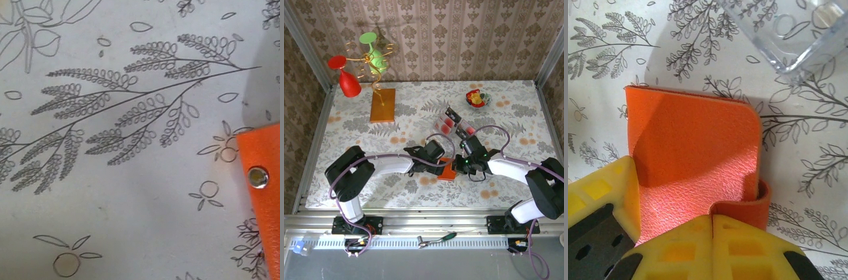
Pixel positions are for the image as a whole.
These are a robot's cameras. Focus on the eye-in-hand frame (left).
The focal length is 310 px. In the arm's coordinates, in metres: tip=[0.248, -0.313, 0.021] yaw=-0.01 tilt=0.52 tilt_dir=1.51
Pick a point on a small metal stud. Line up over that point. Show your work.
Small metal stud: at (259, 175)
Going straight down, the gripper lands at: (135, 258)
Offset right in the picture ≈ 0.038 m
Offset up in the picture ≈ 0.025 m
Picture right, in the arm's axes = (cos(yaw), sin(yaw)) = (cos(-0.01), sin(-0.01)) = (1.000, -0.010)
Picture up, in the arm's axes = (-sin(yaw), cos(yaw)) = (0.010, 1.000)
Move = offset right × picture right + offset up × picture up = 0.038 × (1.000, -0.010) + 0.025 × (0.010, 1.000) = (0.038, 0.025) m
Goal = tip + move = (0.248, -0.313) + (0.038, 0.025) = (0.286, -0.288) m
Length of the move = √(0.038² + 0.025²) = 0.045 m
Lined up before moving (within 0.02 m)? 0.045 ≥ 0.02, so no
